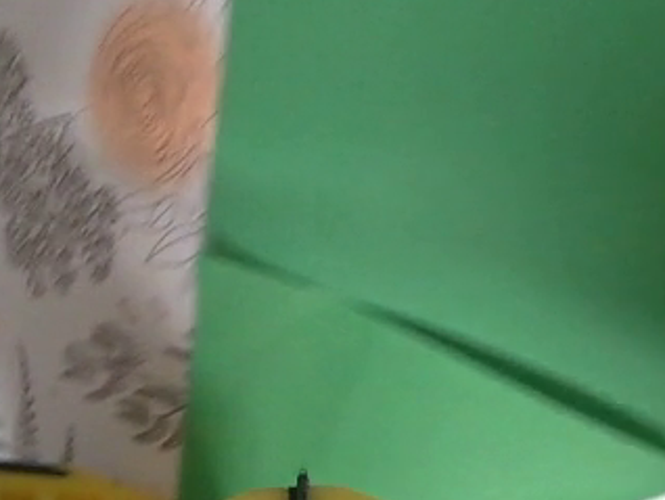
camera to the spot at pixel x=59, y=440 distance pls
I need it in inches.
~8 inches

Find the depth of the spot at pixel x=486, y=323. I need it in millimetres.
~132 millimetres

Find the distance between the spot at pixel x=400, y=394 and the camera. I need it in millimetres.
~144 millimetres

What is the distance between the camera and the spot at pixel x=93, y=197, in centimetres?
~19 centimetres

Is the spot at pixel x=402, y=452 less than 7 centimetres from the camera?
No

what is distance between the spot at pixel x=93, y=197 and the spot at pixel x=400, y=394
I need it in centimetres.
~9 centimetres

